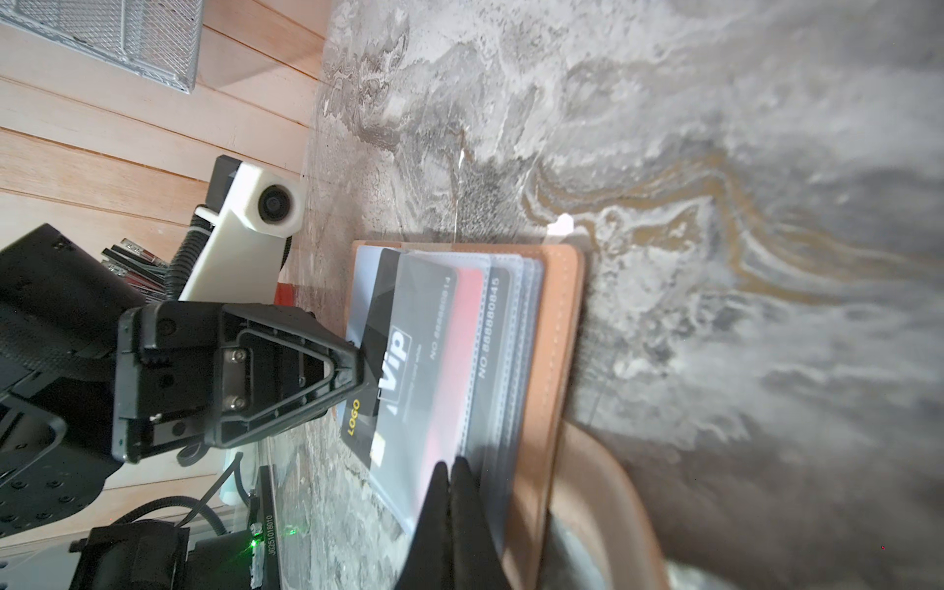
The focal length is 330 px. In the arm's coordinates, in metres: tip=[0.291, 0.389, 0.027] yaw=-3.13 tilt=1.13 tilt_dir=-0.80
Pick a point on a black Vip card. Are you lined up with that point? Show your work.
Black Vip card: at (409, 358)
Going straight down, the gripper lands at: (490, 469)
Gap right in the picture ≈ -0.027 m
Gap up in the picture ≈ 0.032 m
Picture right, in the arm's axes = (cos(yaw), sin(yaw)) = (cos(-3.13), sin(-3.13)) = (-1.000, -0.012)
Picture up, in the arm's axes = (-sin(yaw), cos(yaw)) = (0.012, -1.000)
Move = gap right × picture right + gap up × picture up = -0.027 × (-1.000, -0.012) + 0.032 × (0.012, -1.000) = (0.027, -0.032) m
Goal = tip + move = (0.291, 0.389) + (0.027, -0.032) = (0.318, 0.357) m
Length of the move = √(0.027² + (-0.032)²) = 0.042 m
Lined up (within 0.02 m)? 0.042 ≥ 0.02, so no
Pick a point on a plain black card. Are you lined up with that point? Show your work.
Plain black card: at (497, 317)
Going straight down, the gripper lands at: (490, 469)
Gap right in the picture ≈ 0.019 m
Gap up in the picture ≈ 0.041 m
Picture right, in the arm's axes = (cos(yaw), sin(yaw)) = (cos(-3.13), sin(-3.13)) = (-1.000, -0.012)
Picture up, in the arm's axes = (-sin(yaw), cos(yaw)) = (0.012, -1.000)
Move = gap right × picture right + gap up × picture up = 0.019 × (-1.000, -0.012) + 0.041 × (0.012, -1.000) = (-0.019, -0.041) m
Goal = tip + move = (0.291, 0.389) + (-0.019, -0.041) = (0.272, 0.348) m
Length of the move = √((-0.019)² + (-0.041)²) = 0.045 m
Lined up (within 0.02 m)? 0.045 ≥ 0.02, so no
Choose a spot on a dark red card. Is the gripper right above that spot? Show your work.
Dark red card: at (468, 326)
Going straight down, the gripper lands at: (490, 469)
Gap right in the picture ≈ 0.008 m (measured in the arm's xy plane; from this camera angle, the point appears left of the landing spot)
Gap up in the picture ≈ 0.040 m
Picture right, in the arm's axes = (cos(yaw), sin(yaw)) = (cos(-3.13), sin(-3.13)) = (-1.000, -0.012)
Picture up, in the arm's axes = (-sin(yaw), cos(yaw)) = (0.012, -1.000)
Move = gap right × picture right + gap up × picture up = 0.008 × (-1.000, -0.012) + 0.040 × (0.012, -1.000) = (-0.008, -0.040) m
Goal = tip + move = (0.291, 0.389) + (-0.008, -0.040) = (0.283, 0.349) m
Length of the move = √((-0.008)² + (-0.040)²) = 0.041 m
Lined up (within 0.02 m)? 0.041 ≥ 0.02, so no
